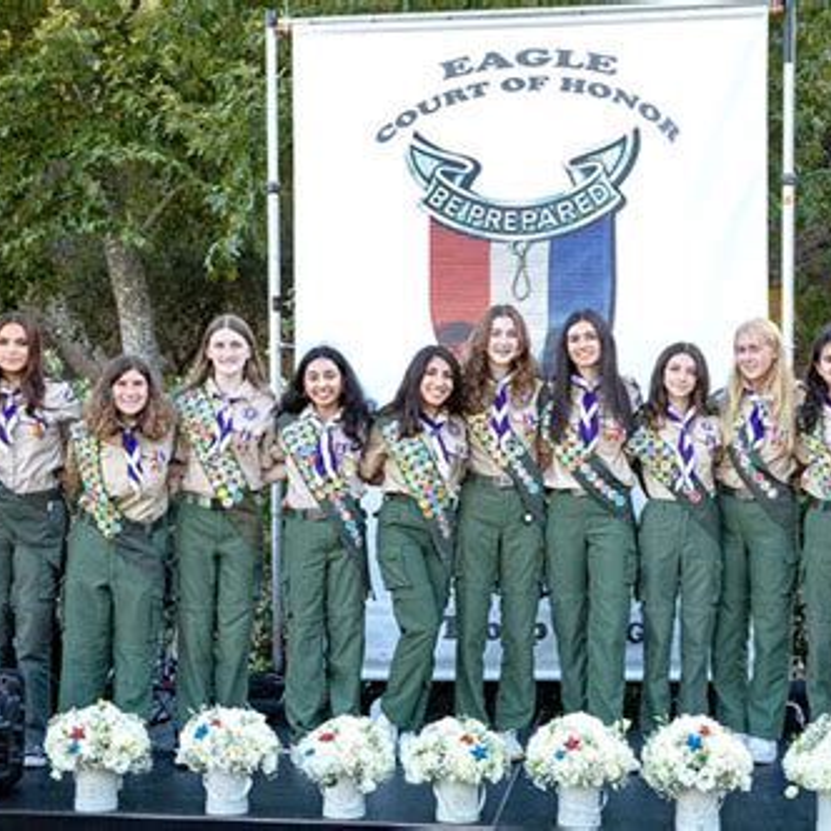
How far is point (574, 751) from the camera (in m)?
3.898
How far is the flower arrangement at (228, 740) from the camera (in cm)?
409.4
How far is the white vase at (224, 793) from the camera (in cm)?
414.1
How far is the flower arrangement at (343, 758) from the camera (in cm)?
402.7
